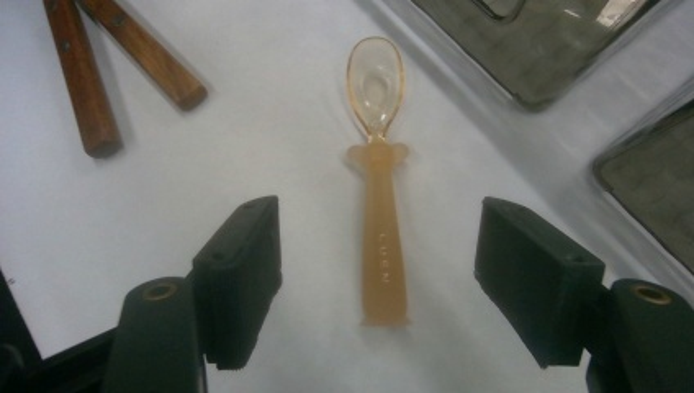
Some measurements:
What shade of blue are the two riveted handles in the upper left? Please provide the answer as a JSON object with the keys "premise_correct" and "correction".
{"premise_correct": false, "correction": "The two riveted handles are brown and look like wood, not blue."}
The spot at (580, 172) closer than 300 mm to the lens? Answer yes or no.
Yes.
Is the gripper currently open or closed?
The gripper is open.
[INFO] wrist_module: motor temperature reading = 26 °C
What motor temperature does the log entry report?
26 °C
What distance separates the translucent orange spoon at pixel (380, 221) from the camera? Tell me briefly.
About 148 mm from the camera.
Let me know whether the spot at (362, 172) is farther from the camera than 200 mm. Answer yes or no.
No.
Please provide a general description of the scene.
A small spoon with a clear bowl and a tan handle lies on a white surface between two dark gripper fingers. Two brown, wooden-looking handles are partly visible in the upper left. Clear plastic items with dark grey areas occupy the right side.
